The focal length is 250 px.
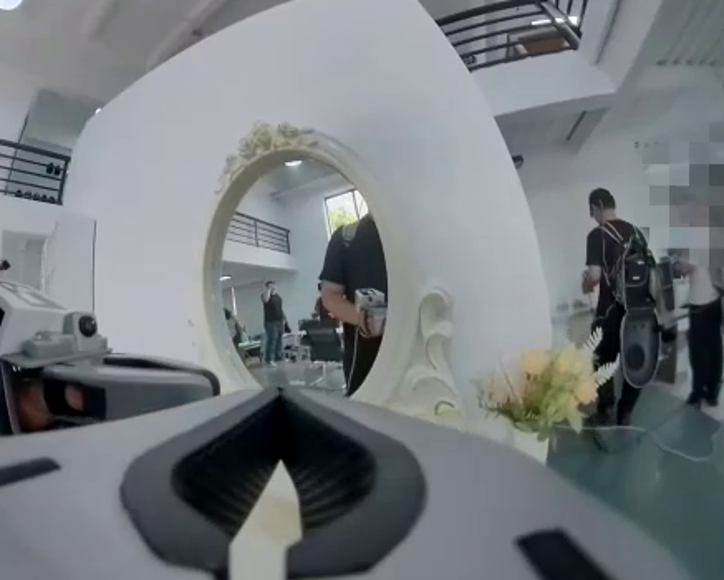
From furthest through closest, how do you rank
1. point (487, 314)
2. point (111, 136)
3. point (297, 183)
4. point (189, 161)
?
1. point (111, 136)
2. point (189, 161)
3. point (297, 183)
4. point (487, 314)

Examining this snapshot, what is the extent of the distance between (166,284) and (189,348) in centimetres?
23.5

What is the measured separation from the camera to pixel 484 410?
0.39 m

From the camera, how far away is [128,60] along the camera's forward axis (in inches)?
81.13

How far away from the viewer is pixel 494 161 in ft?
1.34

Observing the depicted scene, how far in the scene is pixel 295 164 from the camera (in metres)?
0.53

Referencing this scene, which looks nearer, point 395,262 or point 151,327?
point 395,262

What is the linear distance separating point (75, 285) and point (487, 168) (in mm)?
1823

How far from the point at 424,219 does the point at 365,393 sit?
31.6 cm

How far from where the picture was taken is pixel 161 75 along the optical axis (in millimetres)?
773

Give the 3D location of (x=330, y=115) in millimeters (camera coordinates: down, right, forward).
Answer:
(-386, -51, 479)

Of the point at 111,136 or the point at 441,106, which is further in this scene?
the point at 111,136

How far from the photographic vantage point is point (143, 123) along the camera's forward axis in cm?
77.1

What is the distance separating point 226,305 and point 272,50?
801 mm

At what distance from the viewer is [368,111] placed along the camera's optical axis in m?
0.46

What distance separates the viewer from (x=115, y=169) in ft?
2.72

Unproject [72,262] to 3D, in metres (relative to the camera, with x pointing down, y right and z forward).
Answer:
(-0.123, -1.586, 0.795)
